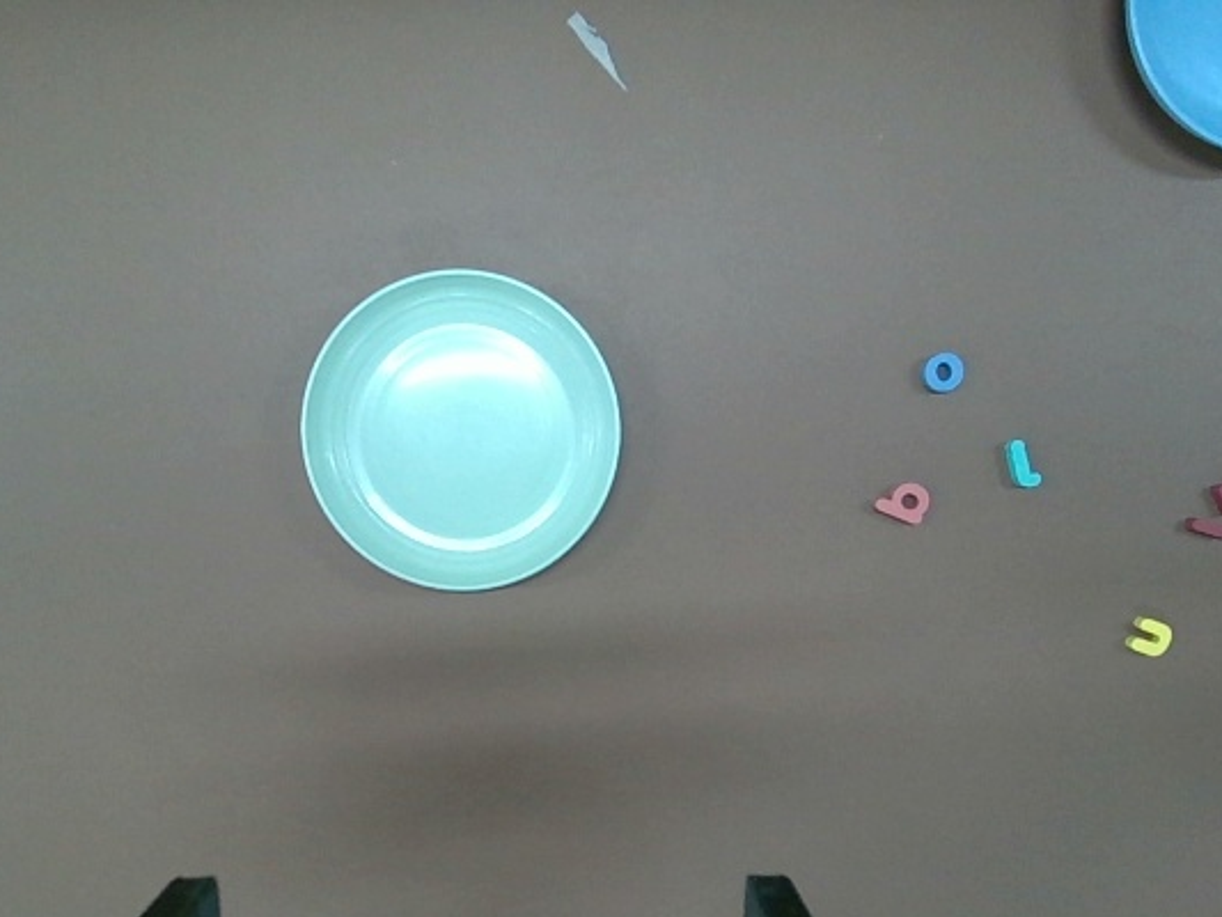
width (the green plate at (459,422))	0.20 meters.
